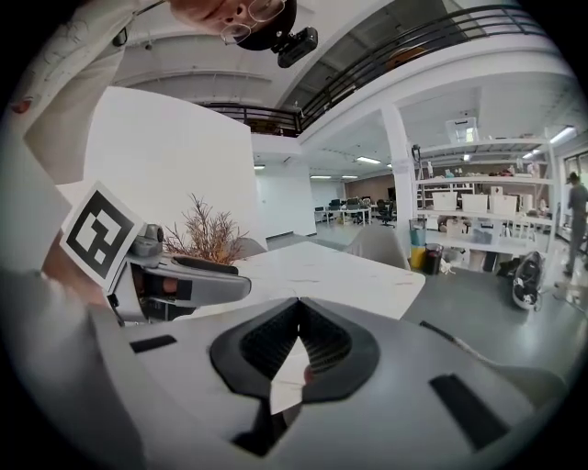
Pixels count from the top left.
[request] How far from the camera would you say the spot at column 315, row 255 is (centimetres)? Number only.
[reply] 70.4
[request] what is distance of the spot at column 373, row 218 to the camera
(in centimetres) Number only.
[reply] 538.0
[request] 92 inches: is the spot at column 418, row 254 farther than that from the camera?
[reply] nope
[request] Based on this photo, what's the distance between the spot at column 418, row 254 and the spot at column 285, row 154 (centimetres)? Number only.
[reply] 367.6
